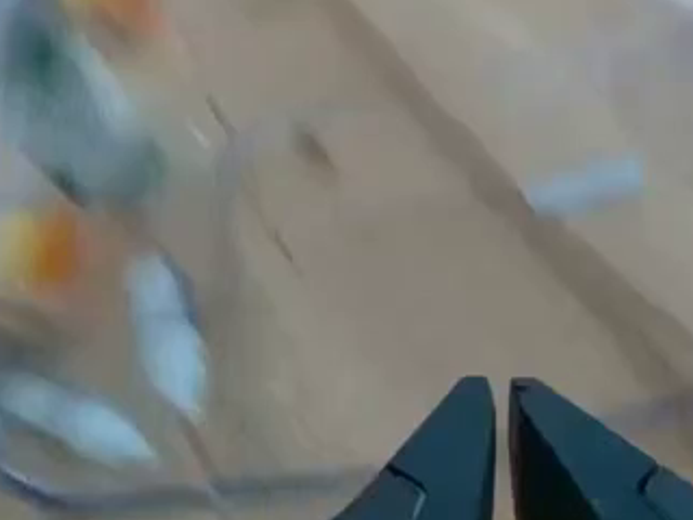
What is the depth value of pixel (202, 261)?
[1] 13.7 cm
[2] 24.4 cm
2

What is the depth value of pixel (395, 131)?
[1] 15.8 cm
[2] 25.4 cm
2

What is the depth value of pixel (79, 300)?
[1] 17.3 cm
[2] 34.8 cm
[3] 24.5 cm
3

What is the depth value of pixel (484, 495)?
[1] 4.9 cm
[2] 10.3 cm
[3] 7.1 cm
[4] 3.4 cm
3

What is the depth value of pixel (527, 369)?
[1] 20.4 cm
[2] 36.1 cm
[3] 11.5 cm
1

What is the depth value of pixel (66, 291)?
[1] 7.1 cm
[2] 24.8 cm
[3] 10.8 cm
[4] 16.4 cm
2

